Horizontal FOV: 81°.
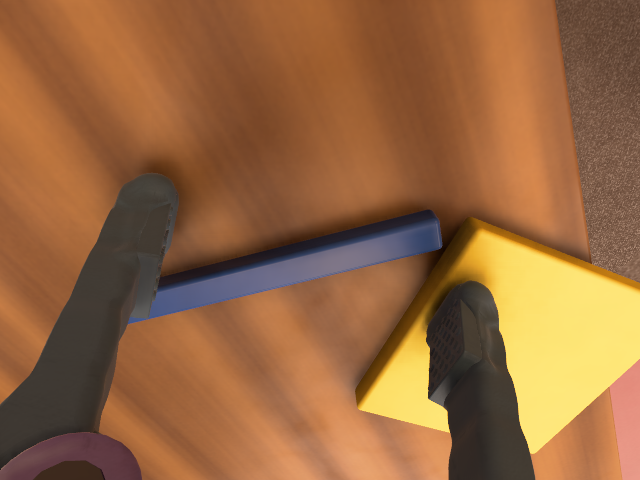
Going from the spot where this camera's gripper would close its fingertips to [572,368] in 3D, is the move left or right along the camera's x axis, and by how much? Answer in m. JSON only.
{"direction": "right", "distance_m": 0.110}

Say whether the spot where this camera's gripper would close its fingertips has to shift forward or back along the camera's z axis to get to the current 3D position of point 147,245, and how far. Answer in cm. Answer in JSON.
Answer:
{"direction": "back", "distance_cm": 4.2}

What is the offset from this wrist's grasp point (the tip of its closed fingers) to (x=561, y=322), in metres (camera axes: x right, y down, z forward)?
(0.097, 0.024, 0.012)

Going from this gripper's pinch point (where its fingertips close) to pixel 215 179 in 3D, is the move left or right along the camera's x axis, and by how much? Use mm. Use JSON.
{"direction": "left", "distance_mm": 34}

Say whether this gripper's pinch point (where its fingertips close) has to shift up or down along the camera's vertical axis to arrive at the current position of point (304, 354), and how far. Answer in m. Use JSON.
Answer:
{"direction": "down", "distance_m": 0.043}

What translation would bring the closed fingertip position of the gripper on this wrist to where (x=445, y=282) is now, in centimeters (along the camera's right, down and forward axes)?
(4.8, 0.7, 0.2)

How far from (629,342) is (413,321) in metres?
0.091

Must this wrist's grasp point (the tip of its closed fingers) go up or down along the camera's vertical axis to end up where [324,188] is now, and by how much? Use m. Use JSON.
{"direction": "up", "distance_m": 0.026}

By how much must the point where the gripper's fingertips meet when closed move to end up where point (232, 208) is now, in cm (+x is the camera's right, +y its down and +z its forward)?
(-2.9, -1.9, -0.2)

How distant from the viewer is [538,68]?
114mm

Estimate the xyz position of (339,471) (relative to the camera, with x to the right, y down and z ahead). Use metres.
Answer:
(0.011, 0.132, 0.214)

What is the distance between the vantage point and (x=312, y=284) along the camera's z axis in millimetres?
150

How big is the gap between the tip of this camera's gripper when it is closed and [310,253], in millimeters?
5

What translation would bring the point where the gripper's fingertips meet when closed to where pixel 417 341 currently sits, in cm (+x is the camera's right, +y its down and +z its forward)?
(4.1, 3.3, 1.5)

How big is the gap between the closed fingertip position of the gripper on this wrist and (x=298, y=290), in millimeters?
21

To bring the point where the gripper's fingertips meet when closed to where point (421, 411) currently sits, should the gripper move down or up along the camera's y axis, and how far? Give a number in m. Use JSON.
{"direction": "down", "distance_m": 0.070}

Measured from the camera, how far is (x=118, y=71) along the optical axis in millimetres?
111

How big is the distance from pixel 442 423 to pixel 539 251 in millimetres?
95

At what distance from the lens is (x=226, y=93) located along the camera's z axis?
11.5 centimetres

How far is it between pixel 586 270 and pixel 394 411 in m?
0.098
